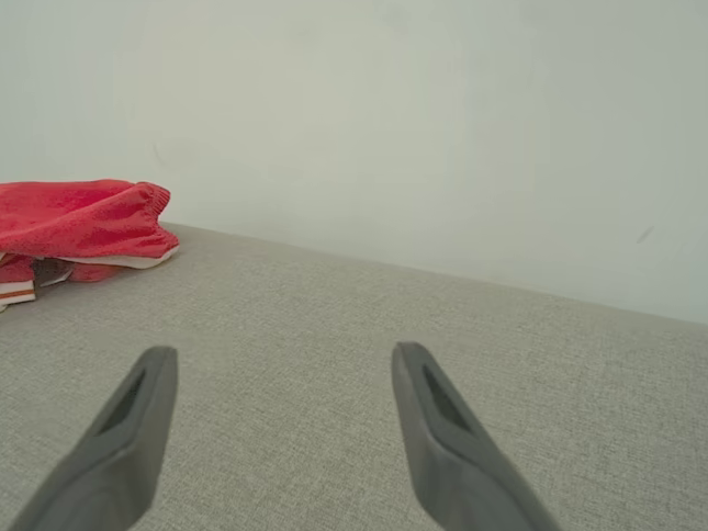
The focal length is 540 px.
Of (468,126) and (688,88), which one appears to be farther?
(468,126)

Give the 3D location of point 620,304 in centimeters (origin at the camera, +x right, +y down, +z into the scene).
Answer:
(25.3, 3.8, 53.0)

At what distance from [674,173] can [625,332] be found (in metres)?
0.206

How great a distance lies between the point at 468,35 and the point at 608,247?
9.03 inches

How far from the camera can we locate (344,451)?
241 millimetres

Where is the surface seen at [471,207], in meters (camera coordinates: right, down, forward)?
(0.118, -0.056, 0.566)

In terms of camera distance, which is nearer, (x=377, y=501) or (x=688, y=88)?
(x=377, y=501)

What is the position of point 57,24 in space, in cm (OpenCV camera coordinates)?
(-40.3, -32.9, 74.5)

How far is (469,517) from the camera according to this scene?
0.073 metres

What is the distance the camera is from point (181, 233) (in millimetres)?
541

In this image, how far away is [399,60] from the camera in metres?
0.552

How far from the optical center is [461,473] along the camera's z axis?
79 mm

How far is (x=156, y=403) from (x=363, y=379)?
20.7 cm

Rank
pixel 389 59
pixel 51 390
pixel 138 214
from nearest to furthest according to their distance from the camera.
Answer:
pixel 51 390 → pixel 138 214 → pixel 389 59

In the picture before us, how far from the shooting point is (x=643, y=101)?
0.472 meters

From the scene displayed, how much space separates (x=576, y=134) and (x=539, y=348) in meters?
0.257

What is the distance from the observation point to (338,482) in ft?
0.739

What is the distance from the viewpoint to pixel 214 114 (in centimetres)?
67.6

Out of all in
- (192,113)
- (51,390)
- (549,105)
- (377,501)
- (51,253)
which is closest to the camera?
(377,501)

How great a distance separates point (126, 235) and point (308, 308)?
16.6 cm

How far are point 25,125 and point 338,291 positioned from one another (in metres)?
0.735

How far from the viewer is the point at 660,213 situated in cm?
49.2

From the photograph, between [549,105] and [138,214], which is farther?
[549,105]
